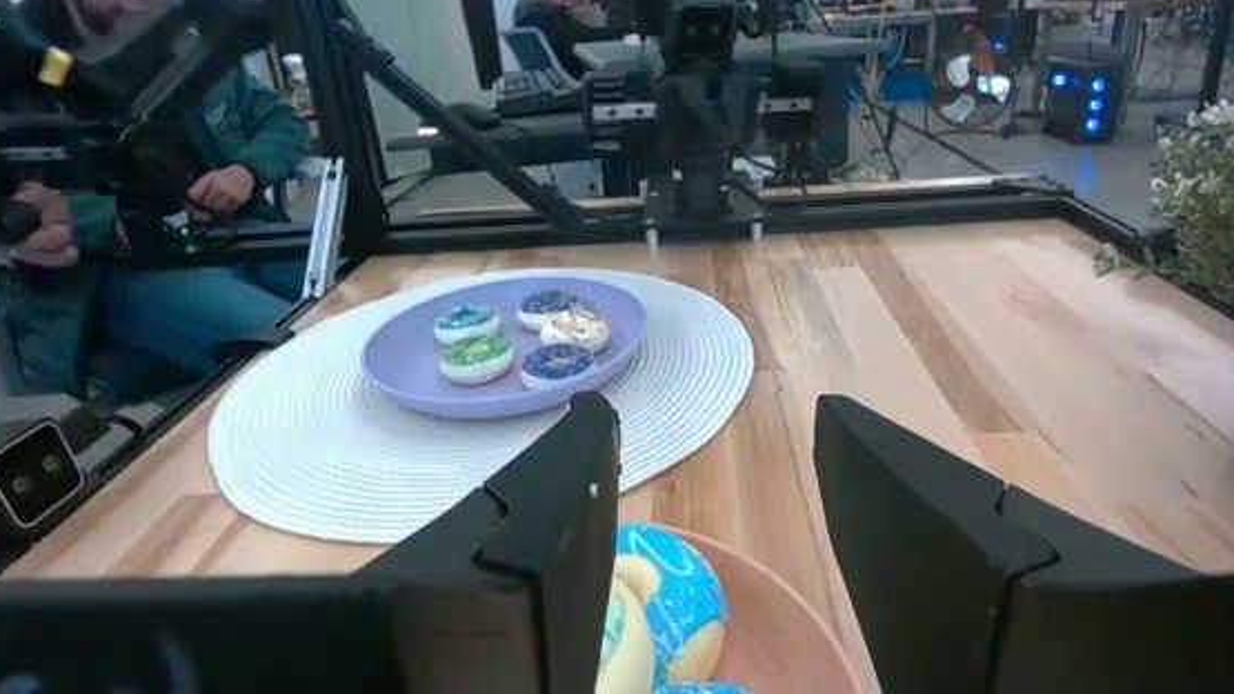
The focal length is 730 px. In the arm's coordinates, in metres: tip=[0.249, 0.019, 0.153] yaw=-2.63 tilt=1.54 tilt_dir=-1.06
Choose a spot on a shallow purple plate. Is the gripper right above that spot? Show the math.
Shallow purple plate: pixel (396, 359)
Spot straight below the gripper: below the image
Gap right in the image ≈ -0.188 m
Gap up in the image ≈ 0.349 m
Image right, in the arm's axes = (cos(yaw), sin(yaw)) = (cos(-2.63), sin(-2.63)) = (-0.872, -0.490)
Image up, in the arm's axes = (-sin(yaw), cos(yaw)) = (0.490, -0.872)
Move = gap right · image right + gap up · image up = -0.188 · (-0.872, -0.490) + 0.349 · (0.490, -0.872) = (0.335, -0.212) m
Target = tip + move = (0.249, 0.019) + (0.335, -0.212) = (0.584, -0.193) m
Distance to move = √(0.335² + (-0.212)²) = 0.396 m
Lined up (within 0.02 m)? 0.396 ≥ 0.02, so no
